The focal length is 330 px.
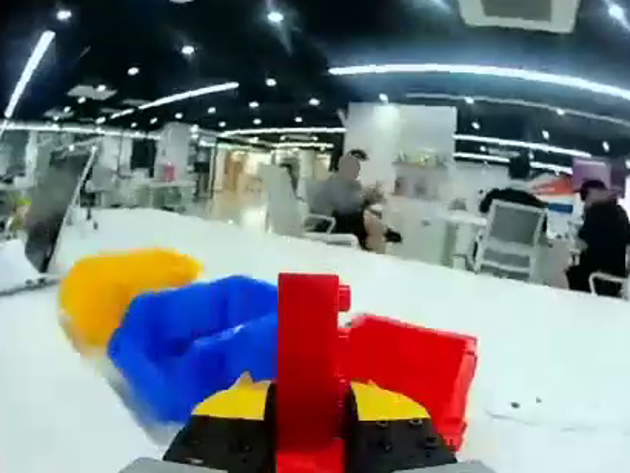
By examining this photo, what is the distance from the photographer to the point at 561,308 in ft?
1.73

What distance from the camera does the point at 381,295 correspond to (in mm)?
581

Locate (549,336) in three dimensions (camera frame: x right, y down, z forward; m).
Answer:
(0.375, 0.161, 0.404)

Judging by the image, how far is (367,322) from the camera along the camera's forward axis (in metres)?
0.28

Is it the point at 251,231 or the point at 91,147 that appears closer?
the point at 91,147

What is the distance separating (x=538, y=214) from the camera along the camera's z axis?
194.0 centimetres

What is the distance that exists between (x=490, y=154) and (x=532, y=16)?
3309 millimetres

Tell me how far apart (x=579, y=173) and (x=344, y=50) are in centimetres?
289.4

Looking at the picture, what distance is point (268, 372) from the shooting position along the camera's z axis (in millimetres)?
277

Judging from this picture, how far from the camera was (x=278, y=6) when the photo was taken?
257.4cm

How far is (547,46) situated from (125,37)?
185.56 inches

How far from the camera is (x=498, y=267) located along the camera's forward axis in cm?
217.6

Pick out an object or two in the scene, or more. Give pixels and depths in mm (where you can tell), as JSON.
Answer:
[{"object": "red bin", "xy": [413, 372], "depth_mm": 248}, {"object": "red block", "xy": [308, 350], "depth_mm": 102}, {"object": "blue bin", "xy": [194, 338]}]

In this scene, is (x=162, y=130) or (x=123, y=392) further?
(x=162, y=130)

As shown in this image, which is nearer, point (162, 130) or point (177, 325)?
point (177, 325)

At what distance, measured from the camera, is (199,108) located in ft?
15.69

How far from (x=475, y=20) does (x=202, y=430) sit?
288.9 centimetres

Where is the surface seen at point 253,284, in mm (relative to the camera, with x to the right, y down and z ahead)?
(-68, 53, 351)
